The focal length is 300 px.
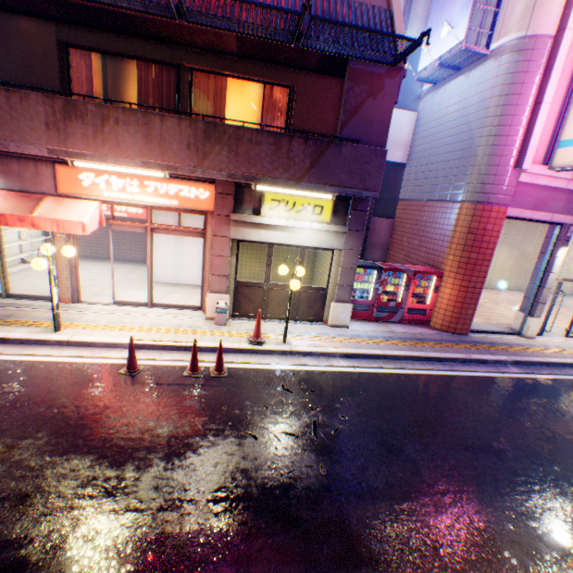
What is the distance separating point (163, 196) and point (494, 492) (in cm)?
953

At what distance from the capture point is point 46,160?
302 inches

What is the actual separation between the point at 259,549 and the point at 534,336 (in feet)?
41.9

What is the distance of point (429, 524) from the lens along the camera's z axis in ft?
13.5

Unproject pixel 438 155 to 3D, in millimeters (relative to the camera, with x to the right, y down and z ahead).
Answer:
(5798, -4983, 11330)

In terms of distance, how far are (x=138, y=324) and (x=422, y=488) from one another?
7.66m

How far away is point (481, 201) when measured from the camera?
9499 millimetres

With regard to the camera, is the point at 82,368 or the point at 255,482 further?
the point at 82,368

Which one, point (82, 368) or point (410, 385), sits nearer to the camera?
point (82, 368)

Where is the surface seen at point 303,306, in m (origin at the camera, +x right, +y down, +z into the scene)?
(0.55, 0.68, 9.82)

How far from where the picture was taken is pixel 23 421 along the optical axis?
195 inches

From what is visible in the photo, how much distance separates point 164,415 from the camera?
5.48 m

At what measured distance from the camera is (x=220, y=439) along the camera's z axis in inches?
201

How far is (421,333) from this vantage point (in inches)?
406

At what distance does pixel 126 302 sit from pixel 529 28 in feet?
46.7

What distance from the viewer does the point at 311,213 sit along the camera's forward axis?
8.78 metres

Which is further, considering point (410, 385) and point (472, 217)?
point (472, 217)

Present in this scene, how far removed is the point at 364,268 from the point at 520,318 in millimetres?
6698

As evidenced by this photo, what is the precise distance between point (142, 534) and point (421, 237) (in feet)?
39.8

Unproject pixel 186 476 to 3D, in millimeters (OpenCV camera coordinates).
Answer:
(-1475, 2801, 4364)

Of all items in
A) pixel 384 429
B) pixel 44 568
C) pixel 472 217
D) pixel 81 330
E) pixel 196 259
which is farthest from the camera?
pixel 196 259

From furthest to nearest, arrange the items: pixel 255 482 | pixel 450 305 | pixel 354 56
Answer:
pixel 450 305, pixel 354 56, pixel 255 482

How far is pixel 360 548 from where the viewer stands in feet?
12.2
